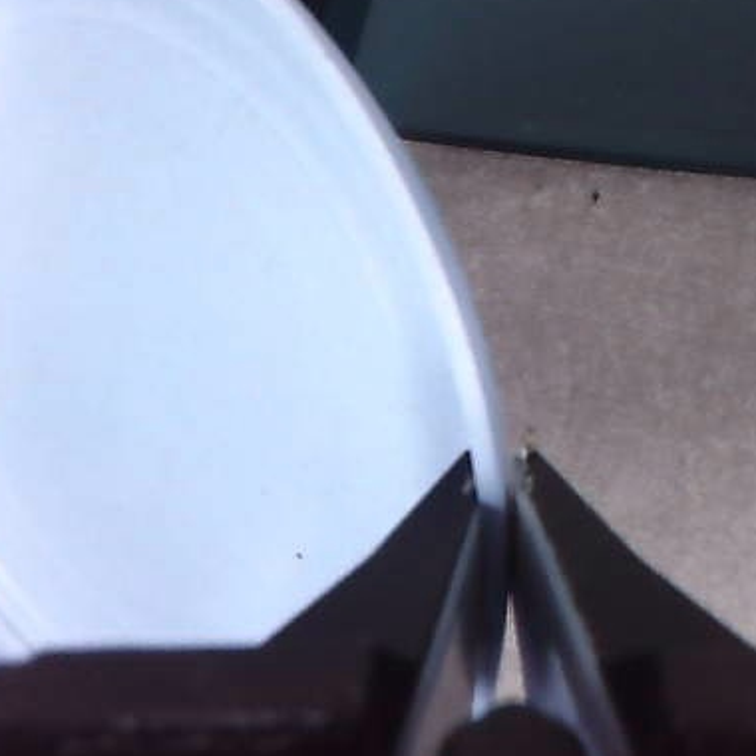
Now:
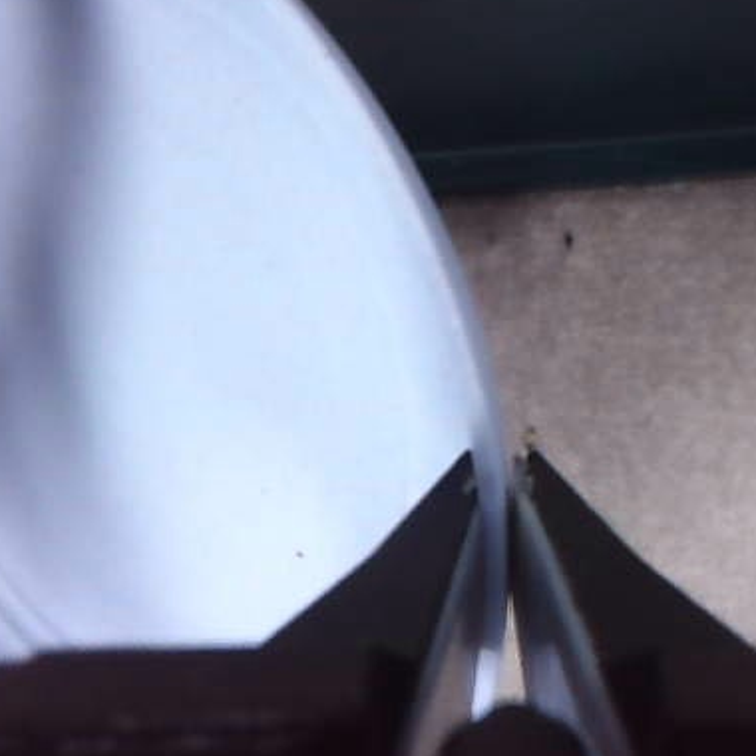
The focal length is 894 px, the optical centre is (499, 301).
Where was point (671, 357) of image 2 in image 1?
[652, 284]
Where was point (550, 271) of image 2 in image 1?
[578, 216]
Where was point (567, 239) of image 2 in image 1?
[595, 196]
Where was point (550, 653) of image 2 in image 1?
on the gripper
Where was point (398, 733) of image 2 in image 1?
on the gripper
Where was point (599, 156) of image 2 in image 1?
[631, 142]
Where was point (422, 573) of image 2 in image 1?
on the gripper
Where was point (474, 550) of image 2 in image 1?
on the gripper
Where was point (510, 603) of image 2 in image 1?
on the gripper
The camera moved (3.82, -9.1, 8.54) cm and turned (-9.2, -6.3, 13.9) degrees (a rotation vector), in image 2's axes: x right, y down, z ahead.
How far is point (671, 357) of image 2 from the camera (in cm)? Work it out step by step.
In image 1: (652, 284)
Lens distortion: small
Corrected for the turn = (652, 284) rotated by (9.2, 6.3, -13.9) degrees = (732, 87)
Disparity in y = 87 - 357 = -270 px
Pixels from centre = 87 - 301 = -214 px
Depth = (focal length * move down - pixels from centre * move ahead) / disparity = (894 * (-9.1) - (-214) * 8.54) / (-270) = (-8135.4 - (-1827.56)) / (-270) = -6307.84 / (-270) = 23.4 cm
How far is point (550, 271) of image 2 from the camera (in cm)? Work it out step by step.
In image 1: (578, 216)
Lens distortion: small
Corrected for the turn = (578, 216) rotated by (9.2, 6.3, -13.9) degrees = (640, 37)
Disparity in y = 37 - 271 = -234 px
Pixels from centre = 37 - 301 = -264 px
Depth = (focal length * move down - pixels from centre * move ahead) / disparity = (894 * (-9.1) - (-264) * 8.54) / (-234) = (-8135.4 - (-2254.56)) / (-234) = -5880.84 / (-234) = 25.1 cm
